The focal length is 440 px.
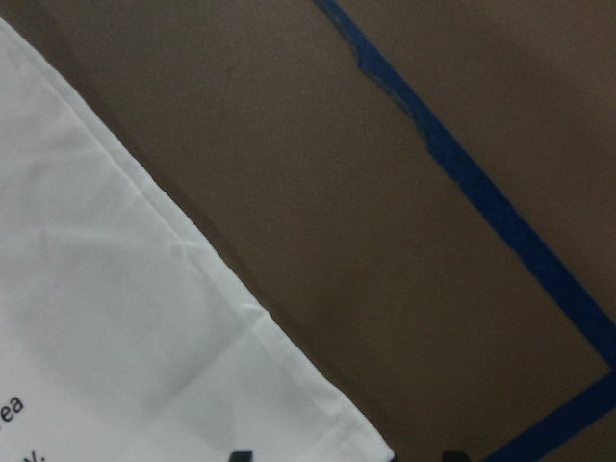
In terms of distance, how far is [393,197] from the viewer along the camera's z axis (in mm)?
165

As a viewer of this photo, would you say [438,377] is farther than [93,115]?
No

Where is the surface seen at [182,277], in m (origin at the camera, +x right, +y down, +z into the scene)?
(-0.050, 0.019, 0.175)

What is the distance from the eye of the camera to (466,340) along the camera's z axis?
0.16 meters

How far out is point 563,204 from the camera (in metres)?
0.15

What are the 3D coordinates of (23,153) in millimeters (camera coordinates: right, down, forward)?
(-122, -33, 190)

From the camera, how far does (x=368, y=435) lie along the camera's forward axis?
15.9 cm

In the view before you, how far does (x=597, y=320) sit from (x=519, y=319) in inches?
0.98

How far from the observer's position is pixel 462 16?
0.533 feet

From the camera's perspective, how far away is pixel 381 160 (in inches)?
6.53

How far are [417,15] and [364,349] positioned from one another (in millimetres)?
126

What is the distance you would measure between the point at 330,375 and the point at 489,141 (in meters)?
0.10

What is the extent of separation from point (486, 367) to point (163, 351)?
0.397ft

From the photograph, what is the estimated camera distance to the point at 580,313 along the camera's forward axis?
0.15m

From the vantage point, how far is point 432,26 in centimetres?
16.4

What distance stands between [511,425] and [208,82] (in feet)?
0.56

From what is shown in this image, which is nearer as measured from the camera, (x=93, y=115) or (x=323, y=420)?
(x=323, y=420)

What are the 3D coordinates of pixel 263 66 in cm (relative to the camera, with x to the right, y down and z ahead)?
(-1.8, -6.4, 17.6)

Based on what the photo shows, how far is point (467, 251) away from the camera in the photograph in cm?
15.9

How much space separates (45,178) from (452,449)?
193mm

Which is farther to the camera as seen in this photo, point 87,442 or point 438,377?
point 87,442
